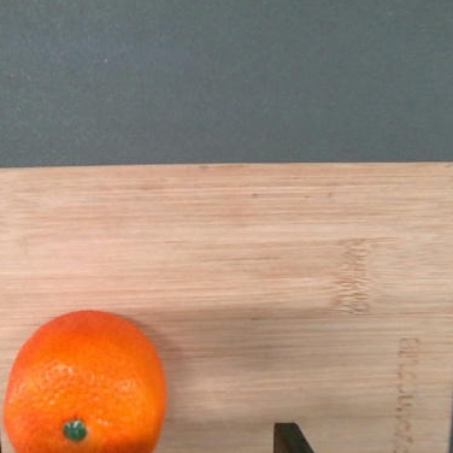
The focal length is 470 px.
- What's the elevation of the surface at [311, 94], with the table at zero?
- Relative to the table, the height of the surface at [311, 94] is 0.0 inches.
